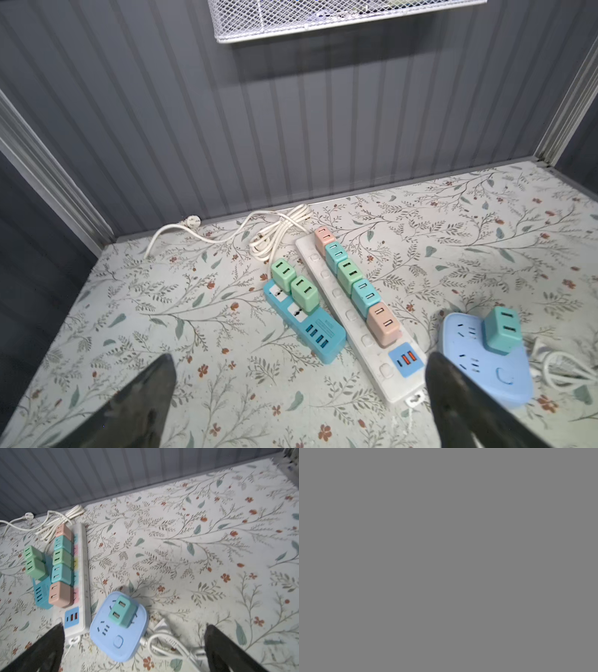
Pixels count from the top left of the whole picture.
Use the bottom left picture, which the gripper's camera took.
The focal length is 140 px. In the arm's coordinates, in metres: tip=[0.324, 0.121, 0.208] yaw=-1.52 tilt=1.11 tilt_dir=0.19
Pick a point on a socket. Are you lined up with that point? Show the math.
Socket: pixel (132, 644)
Going straight down, the gripper lands at: (163, 649)
Error right in the picture: about -0.049 m
Error up in the picture: about 0.005 m
Picture right, in the arm's axes = (cos(yaw), sin(yaw)) = (cos(-1.52), sin(-1.52)) = (0.051, -0.999)
Picture up, in the arm's axes = (-sin(yaw), cos(yaw)) = (0.999, 0.051)
Move = error right * picture right + error up * picture up = -0.049 * (0.051, -0.999) + 0.005 * (0.999, 0.051) = (0.002, 0.049) m
New position = tip + move = (0.324, 0.121) + (0.002, 0.049) = (0.326, 0.170) m
Distance to move = sqrt(0.002^2 + 0.049^2) = 0.049 m
Lined up (within 0.02 m)? 0.049 >= 0.02, so no
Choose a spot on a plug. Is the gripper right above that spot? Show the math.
Plug: pixel (122, 611)
Going straight down, the gripper lands at: (163, 649)
Error right in the picture: about -0.052 m
Error up in the picture: about 0.046 m
Picture right, in the arm's axes = (cos(yaw), sin(yaw)) = (cos(-1.52), sin(-1.52)) = (0.051, -0.999)
Picture up, in the arm's axes = (-sin(yaw), cos(yaw)) = (0.999, 0.051)
Move = error right * picture right + error up * picture up = -0.052 * (0.051, -0.999) + 0.046 * (0.999, 0.051) = (0.043, 0.054) m
New position = tip + move = (0.324, 0.121) + (0.043, 0.054) = (0.367, 0.175) m
Distance to move = sqrt(0.043^2 + 0.054^2) = 0.069 m
Lined up (within 0.02 m)? 0.069 >= 0.02, so no
